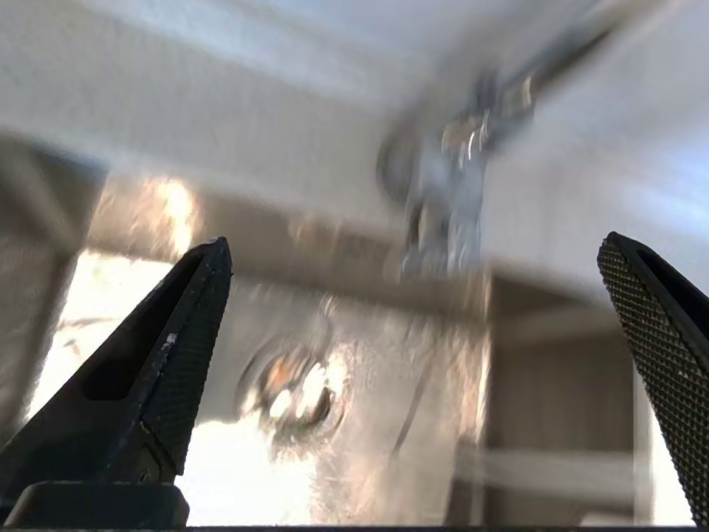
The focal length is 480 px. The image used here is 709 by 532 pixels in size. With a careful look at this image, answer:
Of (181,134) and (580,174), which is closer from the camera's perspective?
(181,134)

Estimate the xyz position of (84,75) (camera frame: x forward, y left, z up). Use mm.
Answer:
(277, 151, 107)

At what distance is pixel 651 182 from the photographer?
41.2 centimetres

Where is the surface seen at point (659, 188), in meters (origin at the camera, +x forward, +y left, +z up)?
(0.418, -0.274, 0.069)

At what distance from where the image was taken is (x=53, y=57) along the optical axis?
27.1 cm

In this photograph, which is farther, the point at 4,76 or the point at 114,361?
the point at 4,76

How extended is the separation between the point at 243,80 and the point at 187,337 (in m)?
0.266

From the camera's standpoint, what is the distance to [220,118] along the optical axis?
0.304 meters

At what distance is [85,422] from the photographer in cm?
7.0

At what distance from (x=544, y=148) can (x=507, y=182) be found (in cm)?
4.8

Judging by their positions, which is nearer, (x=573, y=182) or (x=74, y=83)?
(x=74, y=83)

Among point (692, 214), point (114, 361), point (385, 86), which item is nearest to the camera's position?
point (114, 361)

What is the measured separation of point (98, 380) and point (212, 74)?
27.3 cm

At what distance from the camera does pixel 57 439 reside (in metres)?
0.067

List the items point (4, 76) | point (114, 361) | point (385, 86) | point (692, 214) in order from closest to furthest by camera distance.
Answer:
point (114, 361)
point (4, 76)
point (385, 86)
point (692, 214)

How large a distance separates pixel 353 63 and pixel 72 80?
0.556 feet

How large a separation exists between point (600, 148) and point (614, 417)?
0.241 meters

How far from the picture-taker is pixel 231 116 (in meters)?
0.308

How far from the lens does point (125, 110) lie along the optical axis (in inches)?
11.09

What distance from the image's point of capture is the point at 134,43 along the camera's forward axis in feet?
0.957

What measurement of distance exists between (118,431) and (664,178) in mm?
467

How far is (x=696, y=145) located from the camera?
0.373m

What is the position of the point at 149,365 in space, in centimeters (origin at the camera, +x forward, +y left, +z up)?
(7.9, 3.3, -1.6)
